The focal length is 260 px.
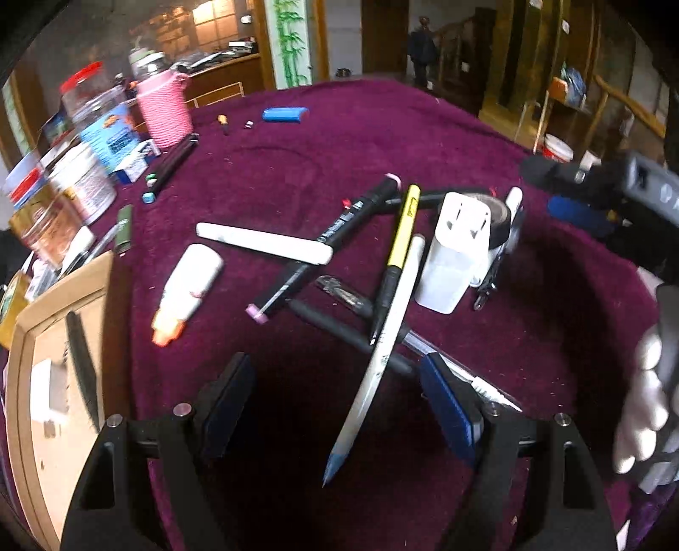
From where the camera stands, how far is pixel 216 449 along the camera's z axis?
62 millimetres

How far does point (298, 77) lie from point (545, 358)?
1423 mm

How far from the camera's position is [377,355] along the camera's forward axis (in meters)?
0.12

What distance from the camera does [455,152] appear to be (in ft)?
0.91

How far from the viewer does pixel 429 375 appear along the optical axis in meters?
0.10

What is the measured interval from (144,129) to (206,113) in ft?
2.22

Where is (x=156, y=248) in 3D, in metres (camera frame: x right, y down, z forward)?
(-0.169, -0.034, 0.199)

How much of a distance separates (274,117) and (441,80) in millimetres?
3144

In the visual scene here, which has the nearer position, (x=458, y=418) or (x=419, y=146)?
(x=458, y=418)

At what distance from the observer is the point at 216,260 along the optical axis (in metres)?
0.16

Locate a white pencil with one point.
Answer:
(382, 360)

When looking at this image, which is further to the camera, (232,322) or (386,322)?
(232,322)

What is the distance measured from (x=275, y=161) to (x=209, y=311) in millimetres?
194

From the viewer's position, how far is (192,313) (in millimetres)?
160

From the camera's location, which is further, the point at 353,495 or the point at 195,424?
the point at 353,495

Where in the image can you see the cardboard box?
[25,321]

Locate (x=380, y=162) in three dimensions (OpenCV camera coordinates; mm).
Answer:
(46, -132, 258)

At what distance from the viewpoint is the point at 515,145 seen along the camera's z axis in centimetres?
28.7

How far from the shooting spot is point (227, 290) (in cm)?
17.0
